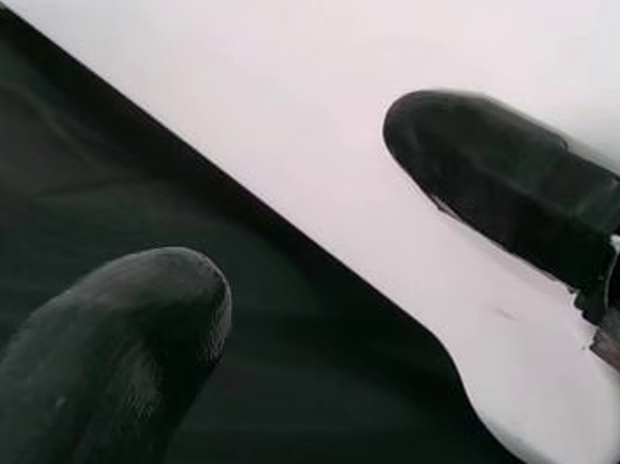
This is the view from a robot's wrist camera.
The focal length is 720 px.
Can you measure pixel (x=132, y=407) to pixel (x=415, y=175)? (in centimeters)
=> about 11 cm
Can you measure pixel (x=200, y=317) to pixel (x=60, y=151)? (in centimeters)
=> about 27 cm
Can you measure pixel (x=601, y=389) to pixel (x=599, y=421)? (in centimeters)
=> about 1 cm
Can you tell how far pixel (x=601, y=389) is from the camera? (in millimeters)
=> about 165 mm
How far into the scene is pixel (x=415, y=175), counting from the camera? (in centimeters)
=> about 17 cm
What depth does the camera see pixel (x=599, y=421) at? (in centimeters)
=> about 17 cm
